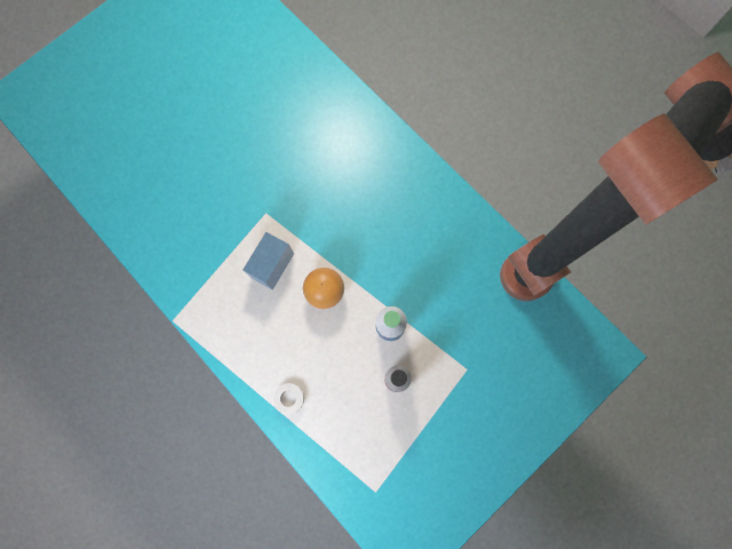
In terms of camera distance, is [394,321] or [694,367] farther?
[694,367]

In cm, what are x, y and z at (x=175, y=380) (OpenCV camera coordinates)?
(-61.2, 34.0, 176.4)

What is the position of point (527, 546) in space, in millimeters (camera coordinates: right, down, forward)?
(483, 811, 1640)

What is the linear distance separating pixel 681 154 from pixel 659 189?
0.128 ft

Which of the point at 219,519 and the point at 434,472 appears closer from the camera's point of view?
the point at 434,472

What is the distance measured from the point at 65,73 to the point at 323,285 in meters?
0.80

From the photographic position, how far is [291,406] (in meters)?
1.07

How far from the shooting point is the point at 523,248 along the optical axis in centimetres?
101.0

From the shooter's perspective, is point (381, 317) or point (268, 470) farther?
point (268, 470)

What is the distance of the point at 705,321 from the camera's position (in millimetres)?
1774

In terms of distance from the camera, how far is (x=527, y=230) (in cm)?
185.1

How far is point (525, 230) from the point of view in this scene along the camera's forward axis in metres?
1.85

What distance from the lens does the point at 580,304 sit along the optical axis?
44.17 inches

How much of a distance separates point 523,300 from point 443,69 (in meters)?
1.18

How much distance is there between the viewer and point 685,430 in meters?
1.70

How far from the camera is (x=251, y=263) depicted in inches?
42.30

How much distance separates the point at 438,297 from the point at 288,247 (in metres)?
0.32
